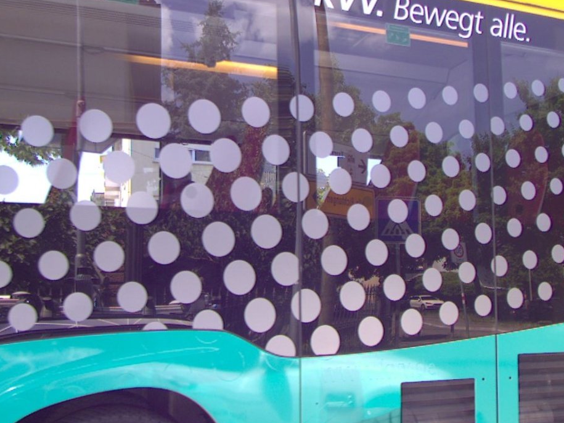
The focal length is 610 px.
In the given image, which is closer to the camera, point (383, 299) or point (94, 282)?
point (94, 282)

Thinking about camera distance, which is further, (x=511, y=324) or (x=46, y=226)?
(x=511, y=324)

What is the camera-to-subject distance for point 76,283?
2.17 metres

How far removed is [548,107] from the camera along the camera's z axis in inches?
127

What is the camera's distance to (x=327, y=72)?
2725mm

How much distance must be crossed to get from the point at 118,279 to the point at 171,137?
0.58 metres

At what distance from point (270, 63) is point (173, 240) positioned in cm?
80

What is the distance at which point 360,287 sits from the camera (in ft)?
8.64

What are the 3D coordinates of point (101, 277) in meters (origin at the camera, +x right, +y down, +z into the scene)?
(-0.67, 0.24, 2.20)

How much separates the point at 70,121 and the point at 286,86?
912 millimetres

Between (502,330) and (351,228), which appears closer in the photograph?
(351,228)

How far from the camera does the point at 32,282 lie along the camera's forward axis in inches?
83.1

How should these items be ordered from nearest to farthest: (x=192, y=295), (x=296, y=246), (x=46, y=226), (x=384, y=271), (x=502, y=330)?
(x=46, y=226), (x=192, y=295), (x=296, y=246), (x=384, y=271), (x=502, y=330)

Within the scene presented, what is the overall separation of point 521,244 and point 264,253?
1.39 meters

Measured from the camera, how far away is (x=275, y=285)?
2.42 metres

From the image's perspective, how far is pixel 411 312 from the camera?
2.71 metres

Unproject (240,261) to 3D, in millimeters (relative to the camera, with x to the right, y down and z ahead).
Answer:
(-169, 194, 2431)

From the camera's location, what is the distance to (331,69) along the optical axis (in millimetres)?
2716

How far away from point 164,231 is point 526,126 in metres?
2.10

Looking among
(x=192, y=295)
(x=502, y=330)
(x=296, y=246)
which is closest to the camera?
(x=192, y=295)

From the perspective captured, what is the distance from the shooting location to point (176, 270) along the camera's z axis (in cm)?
233

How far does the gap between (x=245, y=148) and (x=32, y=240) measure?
97 cm

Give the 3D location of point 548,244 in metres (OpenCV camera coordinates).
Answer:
(1.31, 0.16, 3.11)
